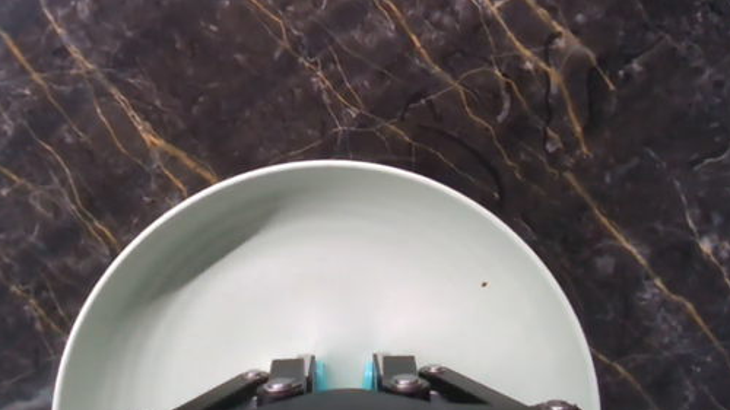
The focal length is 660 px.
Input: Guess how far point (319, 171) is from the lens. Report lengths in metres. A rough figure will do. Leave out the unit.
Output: 0.24
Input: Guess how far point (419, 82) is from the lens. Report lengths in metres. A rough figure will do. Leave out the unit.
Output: 0.27
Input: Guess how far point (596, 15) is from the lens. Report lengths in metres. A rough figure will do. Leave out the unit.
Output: 0.27
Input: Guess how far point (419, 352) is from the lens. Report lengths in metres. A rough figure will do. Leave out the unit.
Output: 0.27
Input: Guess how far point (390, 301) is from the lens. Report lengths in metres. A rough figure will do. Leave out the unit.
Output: 0.27
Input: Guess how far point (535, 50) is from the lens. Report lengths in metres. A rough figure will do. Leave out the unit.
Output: 0.27
